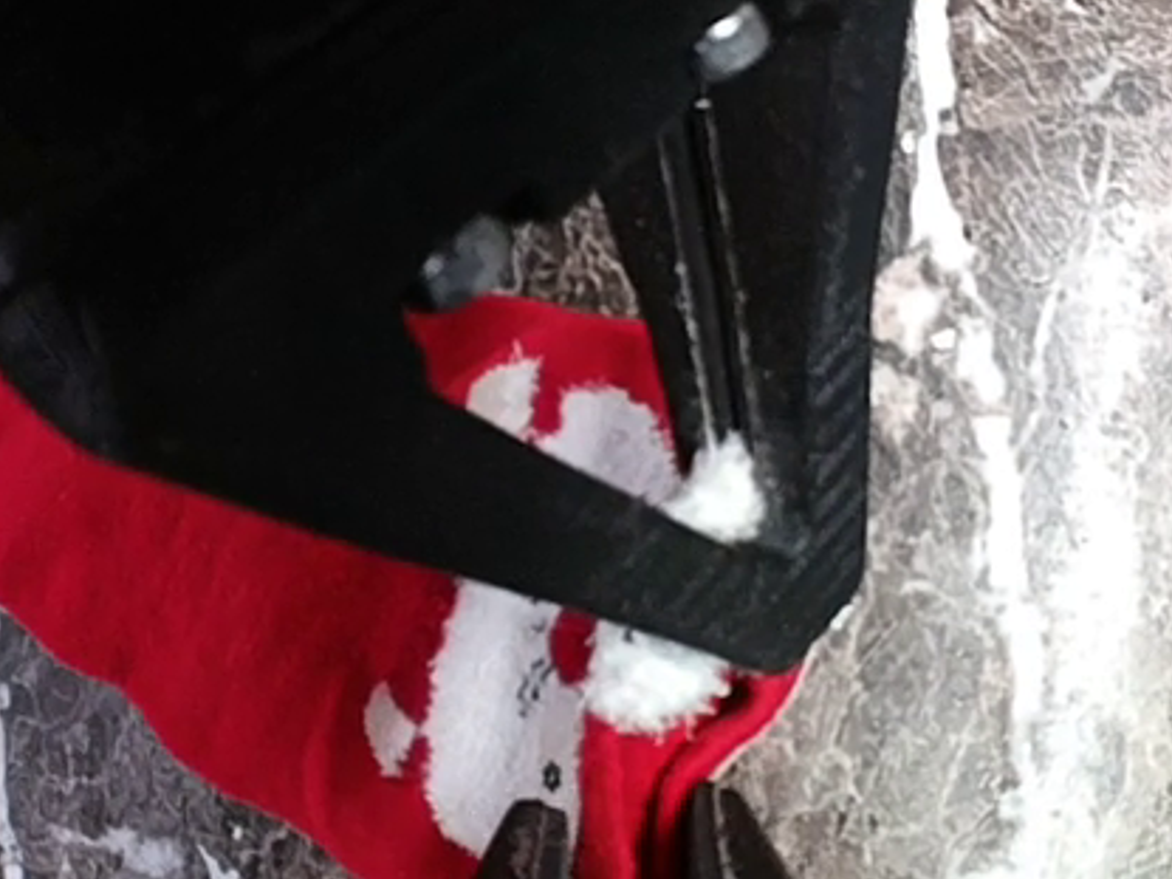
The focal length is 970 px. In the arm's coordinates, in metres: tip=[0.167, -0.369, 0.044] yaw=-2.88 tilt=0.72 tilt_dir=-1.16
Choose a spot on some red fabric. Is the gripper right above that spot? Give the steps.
Red fabric: pixel (249, 631)
Where the gripper would land: (627, 823)
Gap right in the image ≈ -0.058 m
Gap up in the image ≈ 0.018 m
Image right, in the arm's axes = (cos(yaw), sin(yaw)) = (cos(-2.88), sin(-2.88)) = (-0.966, -0.259)
Image up, in the arm's axes = (-sin(yaw), cos(yaw)) = (0.259, -0.966)
Move = gap right * image right + gap up * image up = -0.058 * (-0.966, -0.259) + 0.018 * (0.259, -0.966) = (0.061, -0.002) m
New position = tip + move = (0.167, -0.369) + (0.061, -0.002) = (0.228, -0.371) m
Length of the move = sqrt(0.061^2 + (-0.002)^2) = 0.061 m
Lined up (within 0.02 m)? 0.061 >= 0.02, so no
